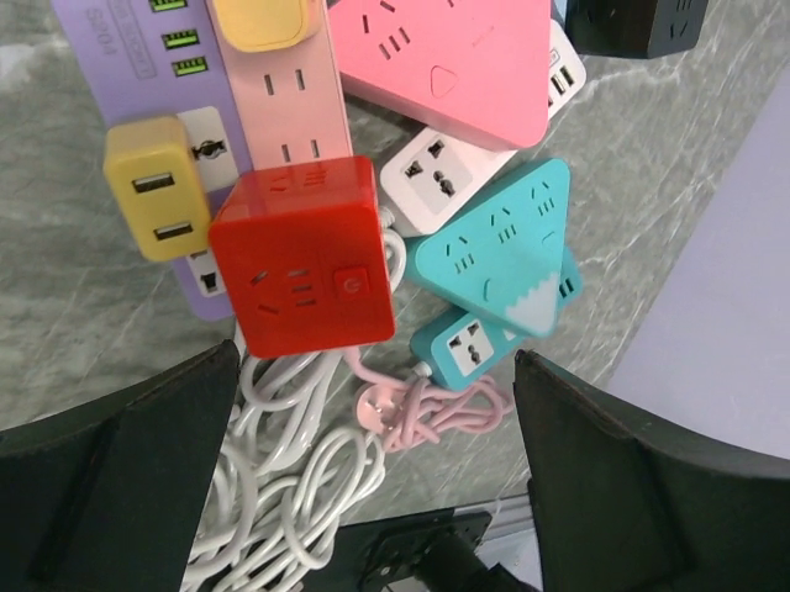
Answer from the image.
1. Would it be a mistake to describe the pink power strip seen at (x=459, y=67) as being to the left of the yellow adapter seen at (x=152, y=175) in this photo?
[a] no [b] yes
b
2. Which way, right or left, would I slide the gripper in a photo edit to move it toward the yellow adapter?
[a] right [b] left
b
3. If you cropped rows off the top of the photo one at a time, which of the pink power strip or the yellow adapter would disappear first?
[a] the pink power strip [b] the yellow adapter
a
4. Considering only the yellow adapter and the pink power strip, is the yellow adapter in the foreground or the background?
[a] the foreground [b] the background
a
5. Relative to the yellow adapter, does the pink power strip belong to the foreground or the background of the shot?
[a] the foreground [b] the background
b
